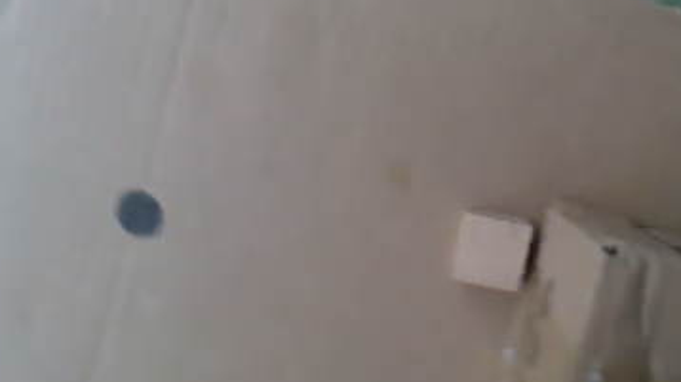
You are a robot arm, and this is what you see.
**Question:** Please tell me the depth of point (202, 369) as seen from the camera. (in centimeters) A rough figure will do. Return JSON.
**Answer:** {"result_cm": 40}

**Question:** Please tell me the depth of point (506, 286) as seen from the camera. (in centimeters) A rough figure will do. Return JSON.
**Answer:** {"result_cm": 35}

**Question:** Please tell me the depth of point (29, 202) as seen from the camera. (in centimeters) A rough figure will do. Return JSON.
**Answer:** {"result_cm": 40}

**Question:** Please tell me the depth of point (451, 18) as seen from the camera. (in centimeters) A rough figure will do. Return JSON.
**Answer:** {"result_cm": 37}

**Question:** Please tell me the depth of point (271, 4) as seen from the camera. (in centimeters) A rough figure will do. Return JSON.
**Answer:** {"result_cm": 38}

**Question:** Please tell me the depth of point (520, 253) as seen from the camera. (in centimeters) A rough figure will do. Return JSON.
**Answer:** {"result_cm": 35}

